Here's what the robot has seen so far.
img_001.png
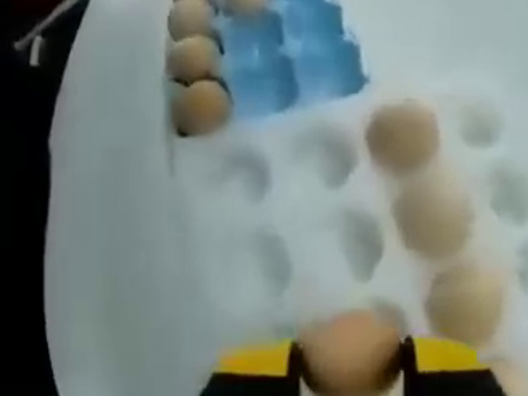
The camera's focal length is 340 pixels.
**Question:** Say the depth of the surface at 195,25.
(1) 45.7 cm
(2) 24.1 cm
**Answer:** (2)

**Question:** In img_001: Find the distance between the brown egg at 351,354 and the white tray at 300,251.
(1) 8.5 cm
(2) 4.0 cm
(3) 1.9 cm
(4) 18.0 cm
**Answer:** (1)

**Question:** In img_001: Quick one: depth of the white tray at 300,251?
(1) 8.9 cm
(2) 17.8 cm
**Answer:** (2)

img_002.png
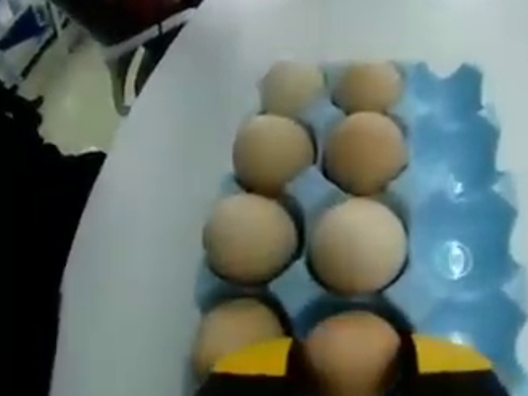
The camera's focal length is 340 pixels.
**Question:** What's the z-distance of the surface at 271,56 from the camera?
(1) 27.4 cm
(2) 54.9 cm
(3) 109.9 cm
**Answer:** (1)

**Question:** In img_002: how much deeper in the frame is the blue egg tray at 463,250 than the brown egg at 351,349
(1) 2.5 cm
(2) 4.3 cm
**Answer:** (1)

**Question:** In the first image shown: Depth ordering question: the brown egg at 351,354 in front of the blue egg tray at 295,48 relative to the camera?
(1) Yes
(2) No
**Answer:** (1)

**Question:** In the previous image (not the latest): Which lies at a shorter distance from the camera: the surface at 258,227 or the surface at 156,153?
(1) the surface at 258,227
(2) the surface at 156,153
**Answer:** (1)

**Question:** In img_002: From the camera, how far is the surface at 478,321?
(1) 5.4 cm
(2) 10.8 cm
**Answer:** (2)

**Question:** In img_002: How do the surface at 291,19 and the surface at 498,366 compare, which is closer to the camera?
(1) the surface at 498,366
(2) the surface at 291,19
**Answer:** (1)

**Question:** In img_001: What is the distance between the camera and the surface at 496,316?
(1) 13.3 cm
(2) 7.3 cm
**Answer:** (1)

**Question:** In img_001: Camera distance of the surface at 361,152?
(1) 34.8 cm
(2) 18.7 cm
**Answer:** (2)

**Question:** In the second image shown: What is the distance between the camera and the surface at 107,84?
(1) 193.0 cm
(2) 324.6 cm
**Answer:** (1)

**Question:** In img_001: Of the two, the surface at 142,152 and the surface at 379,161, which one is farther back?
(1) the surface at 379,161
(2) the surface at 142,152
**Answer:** (2)

